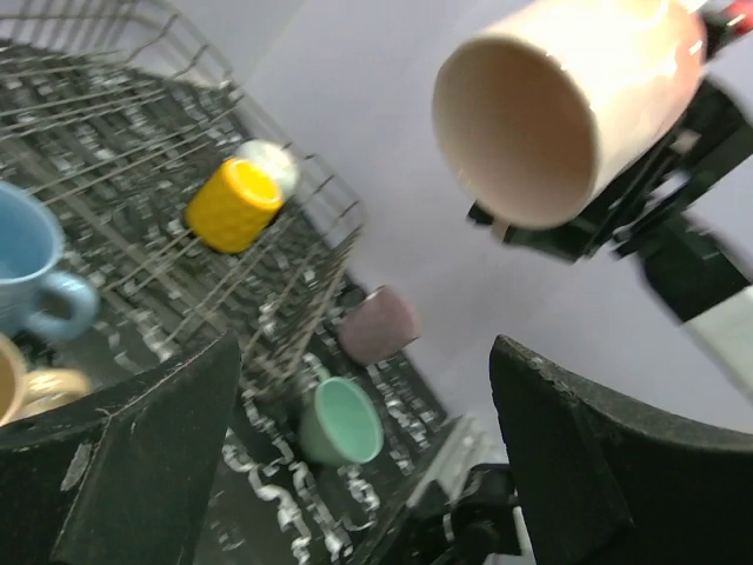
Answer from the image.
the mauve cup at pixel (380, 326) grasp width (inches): 4.3
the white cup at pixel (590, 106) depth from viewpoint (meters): 0.161
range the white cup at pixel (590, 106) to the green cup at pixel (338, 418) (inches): 17.2
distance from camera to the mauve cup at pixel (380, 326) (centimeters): 62.0
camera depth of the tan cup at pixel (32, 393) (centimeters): 27.5
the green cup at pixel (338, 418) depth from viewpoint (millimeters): 526
